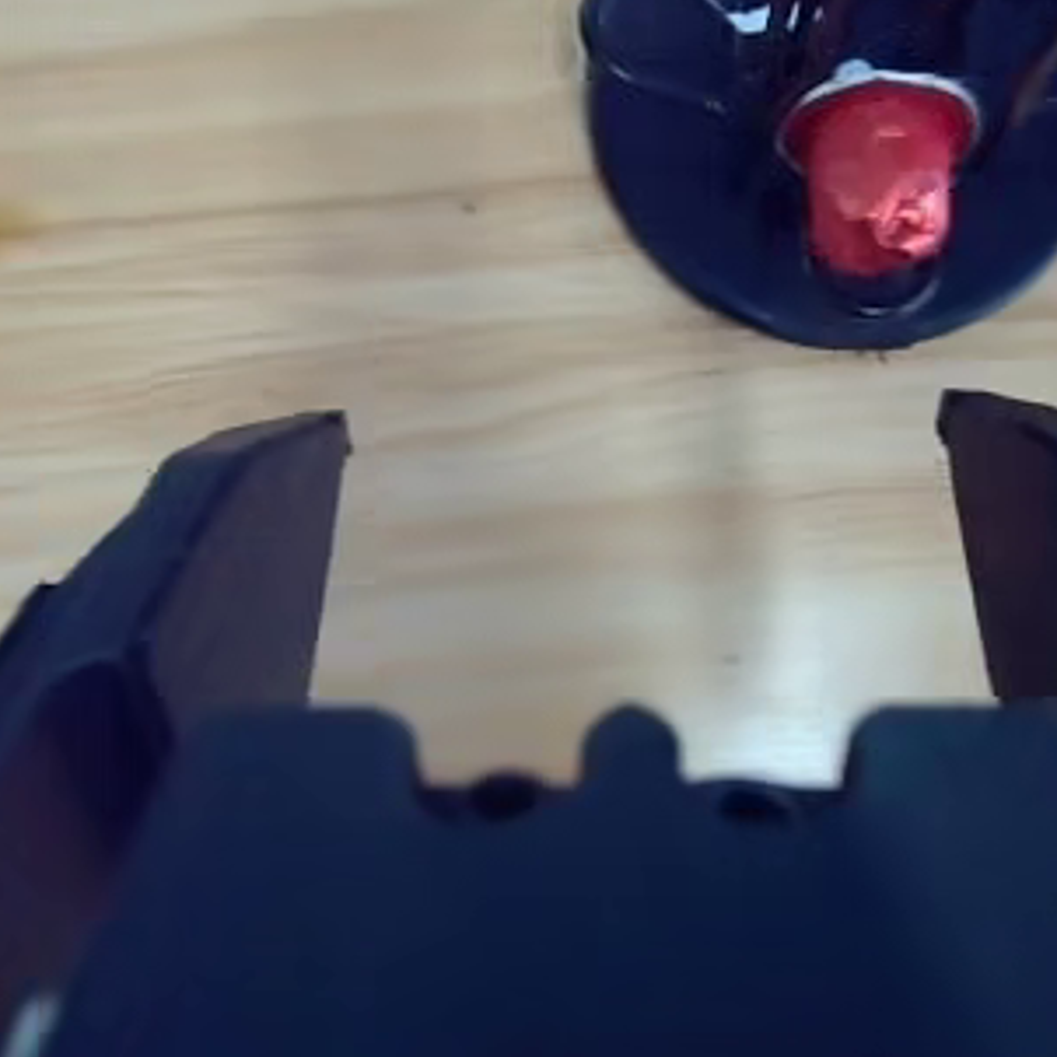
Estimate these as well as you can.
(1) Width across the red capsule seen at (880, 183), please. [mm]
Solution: It measures about 31 mm.
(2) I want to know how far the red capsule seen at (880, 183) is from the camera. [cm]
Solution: 18.1 cm from the camera.
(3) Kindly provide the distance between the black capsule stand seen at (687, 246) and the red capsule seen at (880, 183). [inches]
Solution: Looks like 1.9 in.
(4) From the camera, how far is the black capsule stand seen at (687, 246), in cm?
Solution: The camera is 21.7 cm from the black capsule stand seen at (687, 246).
